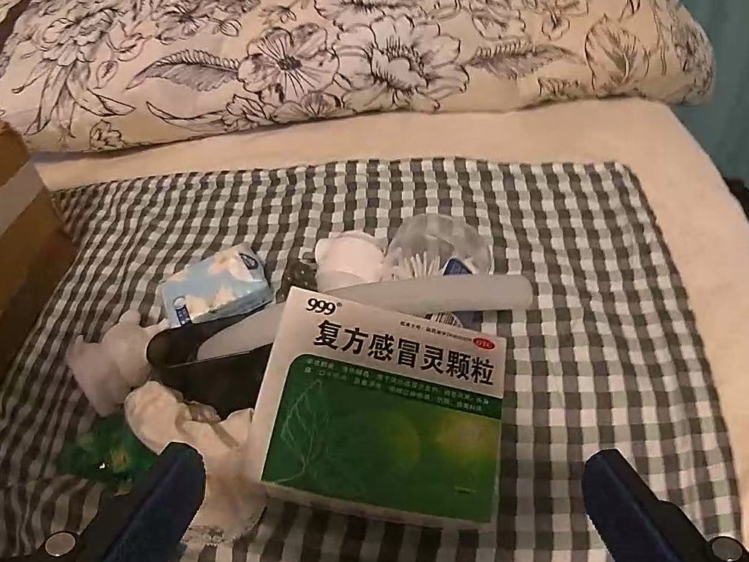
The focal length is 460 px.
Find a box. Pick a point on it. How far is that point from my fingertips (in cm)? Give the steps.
Where the fingertips would meet: at (399, 443), depth ≈ 12.9 cm
Box: at (377, 413), depth ≈ 15.7 cm
Forward = object depth − fingertip depth = 15.7 − 12.9 = 2.8 cm
Right of the fingertips ≈ -0.7 cm
Down from the fingertips ≈ -0.3 cm
Total distance = √(forward² + right² + down²) = √(2.8² + (-0.7)² + (-0.3)²) = 2.9 cm
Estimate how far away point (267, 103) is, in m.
0.417
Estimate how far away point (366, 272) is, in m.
0.277
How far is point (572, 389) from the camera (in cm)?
24.6
